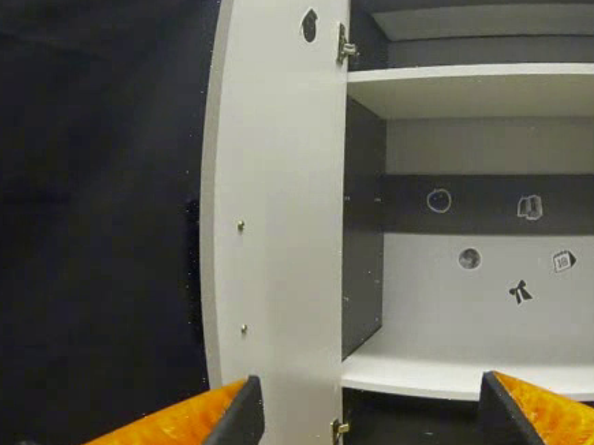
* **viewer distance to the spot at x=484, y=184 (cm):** 68.6
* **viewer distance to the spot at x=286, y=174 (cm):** 40.3
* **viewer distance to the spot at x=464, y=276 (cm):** 71.7
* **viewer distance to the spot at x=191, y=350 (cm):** 109.8
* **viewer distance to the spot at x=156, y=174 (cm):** 100.6
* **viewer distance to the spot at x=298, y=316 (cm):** 43.5
